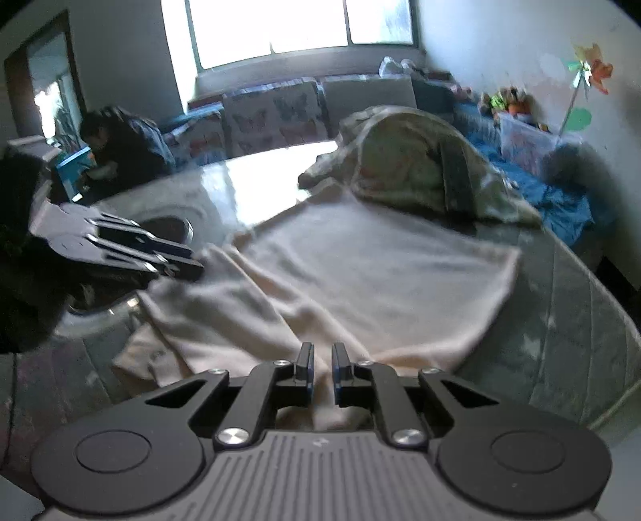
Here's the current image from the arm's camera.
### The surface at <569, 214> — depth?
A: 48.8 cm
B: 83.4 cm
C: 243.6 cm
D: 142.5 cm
B

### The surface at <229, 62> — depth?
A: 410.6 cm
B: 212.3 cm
B

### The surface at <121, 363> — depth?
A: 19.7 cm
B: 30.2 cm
A

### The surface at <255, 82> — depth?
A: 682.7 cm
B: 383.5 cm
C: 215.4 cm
C

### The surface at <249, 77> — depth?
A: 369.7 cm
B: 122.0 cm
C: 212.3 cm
C

